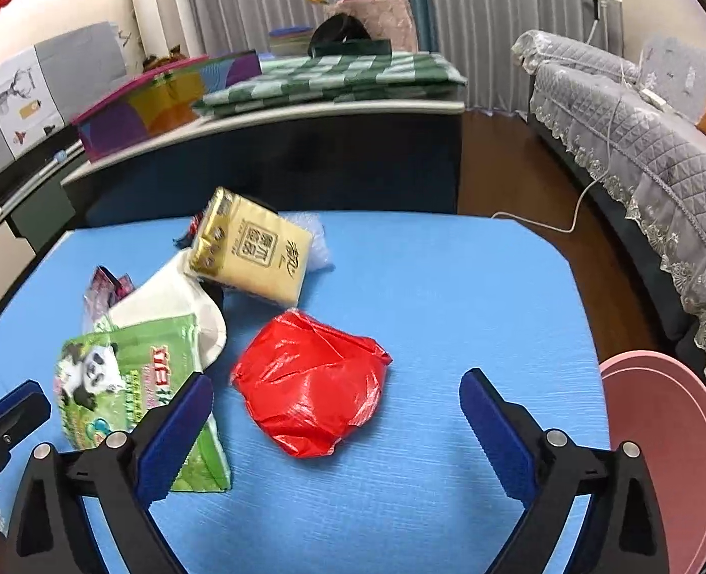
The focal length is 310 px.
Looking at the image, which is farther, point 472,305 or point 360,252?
point 360,252

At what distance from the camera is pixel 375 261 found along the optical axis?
9.04 inches

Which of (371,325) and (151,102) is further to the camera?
(151,102)

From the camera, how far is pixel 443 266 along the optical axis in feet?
0.72

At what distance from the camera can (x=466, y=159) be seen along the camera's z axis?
1074 millimetres

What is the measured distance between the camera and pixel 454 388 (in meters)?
0.15

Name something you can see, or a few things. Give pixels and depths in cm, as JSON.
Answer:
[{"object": "folded green checked cloth", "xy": [335, 81], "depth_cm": 21.5}, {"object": "blue-covered table", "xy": [386, 515], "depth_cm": 11.2}]

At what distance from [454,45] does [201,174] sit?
193.0 centimetres

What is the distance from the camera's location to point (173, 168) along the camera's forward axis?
10.95 inches

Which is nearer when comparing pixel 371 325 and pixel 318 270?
pixel 371 325

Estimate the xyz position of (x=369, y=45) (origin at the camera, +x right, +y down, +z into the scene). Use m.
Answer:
(0.034, -0.411, 0.411)

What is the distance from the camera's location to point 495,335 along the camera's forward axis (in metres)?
0.17

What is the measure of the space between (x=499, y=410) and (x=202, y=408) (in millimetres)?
101

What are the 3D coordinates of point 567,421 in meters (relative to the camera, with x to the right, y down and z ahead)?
(0.118, 0.072, 0.127)

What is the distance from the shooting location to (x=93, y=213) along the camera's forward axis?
356 millimetres

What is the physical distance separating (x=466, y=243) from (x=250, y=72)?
16.56 inches

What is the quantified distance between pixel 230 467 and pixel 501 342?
168mm

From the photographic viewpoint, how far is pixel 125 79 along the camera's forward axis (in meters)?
1.06
